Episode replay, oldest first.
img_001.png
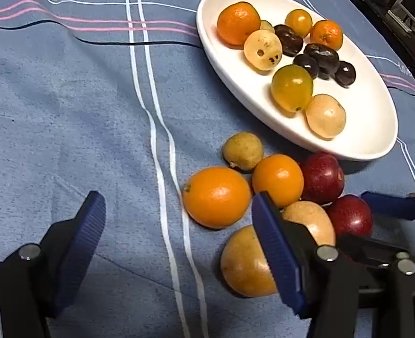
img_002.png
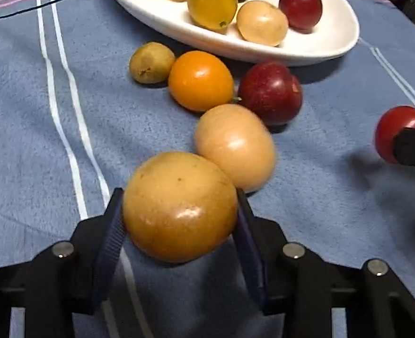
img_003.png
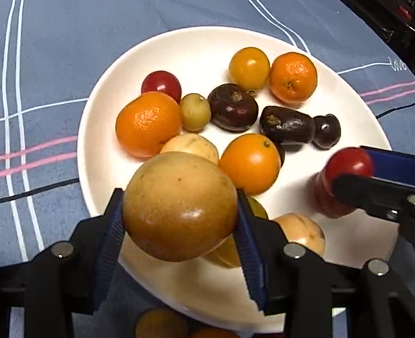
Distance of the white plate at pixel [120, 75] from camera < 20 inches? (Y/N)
Y
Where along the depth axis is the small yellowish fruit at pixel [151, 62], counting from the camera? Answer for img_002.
6.3 inches
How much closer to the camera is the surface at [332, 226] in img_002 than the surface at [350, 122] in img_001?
5.3 inches
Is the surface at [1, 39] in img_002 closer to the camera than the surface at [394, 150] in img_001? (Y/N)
Y
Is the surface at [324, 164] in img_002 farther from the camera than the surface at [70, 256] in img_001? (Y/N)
Y
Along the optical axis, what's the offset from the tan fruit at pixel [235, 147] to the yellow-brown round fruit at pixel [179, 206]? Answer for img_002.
-1.1 inches
